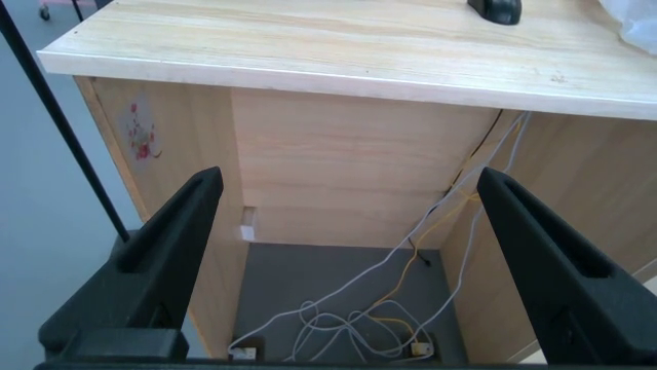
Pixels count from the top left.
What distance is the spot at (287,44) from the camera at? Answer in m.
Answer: 0.306 meters
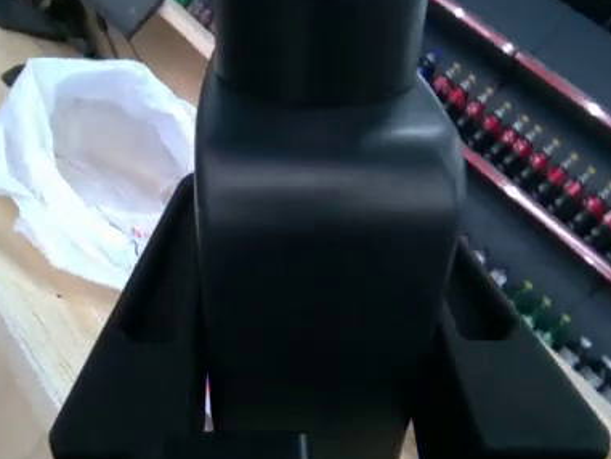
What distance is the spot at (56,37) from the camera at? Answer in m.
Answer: 0.827 meters
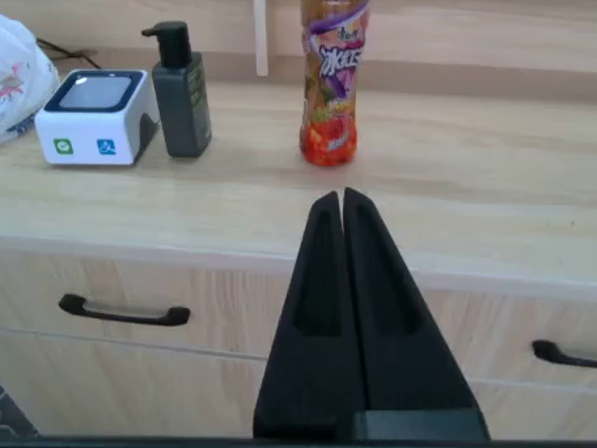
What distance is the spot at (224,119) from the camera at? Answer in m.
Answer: 0.560 meters
